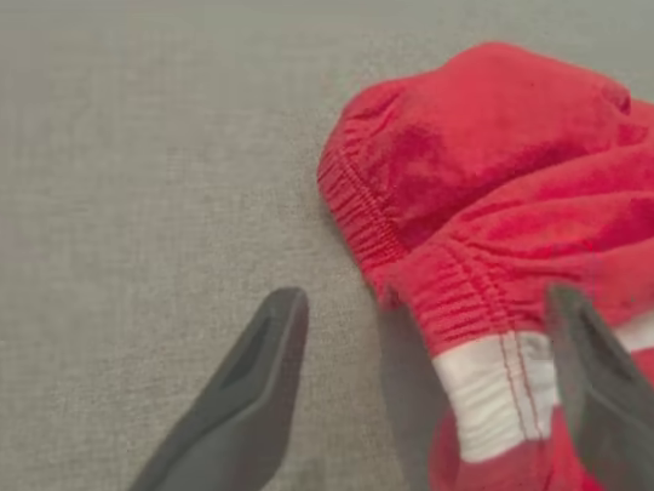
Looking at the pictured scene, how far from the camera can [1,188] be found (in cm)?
23.1

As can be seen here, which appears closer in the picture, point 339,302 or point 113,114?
point 339,302

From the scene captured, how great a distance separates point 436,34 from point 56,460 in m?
0.27

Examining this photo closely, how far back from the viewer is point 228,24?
319 millimetres

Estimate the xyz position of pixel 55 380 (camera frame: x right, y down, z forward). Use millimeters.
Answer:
(-76, 39, 184)

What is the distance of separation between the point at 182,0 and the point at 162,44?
4.6 cm

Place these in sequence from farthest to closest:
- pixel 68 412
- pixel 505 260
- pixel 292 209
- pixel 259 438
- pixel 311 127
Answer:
1. pixel 311 127
2. pixel 292 209
3. pixel 68 412
4. pixel 505 260
5. pixel 259 438

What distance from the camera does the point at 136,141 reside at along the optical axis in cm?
25.1

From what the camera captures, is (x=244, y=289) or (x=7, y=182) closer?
(x=244, y=289)

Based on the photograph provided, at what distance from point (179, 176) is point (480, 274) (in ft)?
0.46

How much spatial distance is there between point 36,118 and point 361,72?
139mm

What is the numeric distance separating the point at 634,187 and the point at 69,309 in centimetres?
17.5

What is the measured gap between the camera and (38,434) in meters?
0.17

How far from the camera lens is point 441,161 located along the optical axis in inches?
7.19

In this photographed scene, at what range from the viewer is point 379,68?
0.971 ft

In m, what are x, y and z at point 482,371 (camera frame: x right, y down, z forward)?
(0.034, 0.028, 0.126)

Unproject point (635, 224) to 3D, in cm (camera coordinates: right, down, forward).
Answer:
(8.4, -0.6, 15.1)

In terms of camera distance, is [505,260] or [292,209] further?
[292,209]

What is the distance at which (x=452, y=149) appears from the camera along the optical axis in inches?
7.14

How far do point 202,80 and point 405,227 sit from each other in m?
0.14

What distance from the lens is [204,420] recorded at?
8.1cm

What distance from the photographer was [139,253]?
213 mm

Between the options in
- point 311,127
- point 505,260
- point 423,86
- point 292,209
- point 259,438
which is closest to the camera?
point 259,438
